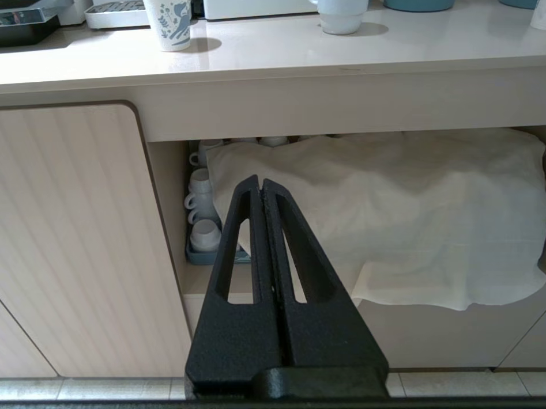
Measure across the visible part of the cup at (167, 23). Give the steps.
Physical size ≈ 5.8 cm
Endpoints: (149, 23), (189, 23)
Size in the image = 189 - 149 = 40 px
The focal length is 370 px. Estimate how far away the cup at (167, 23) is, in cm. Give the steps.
Distance = focal length * physical size / size in the image = 370 * 5.8 / 40 = 53.6 cm
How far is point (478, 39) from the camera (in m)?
0.53
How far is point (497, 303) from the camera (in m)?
0.79
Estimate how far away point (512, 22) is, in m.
0.58
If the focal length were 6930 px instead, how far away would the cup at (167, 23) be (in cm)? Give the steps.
Distance = focal length * physical size / size in the image = 6930 * 5.8 / 40 = 1004.9 cm
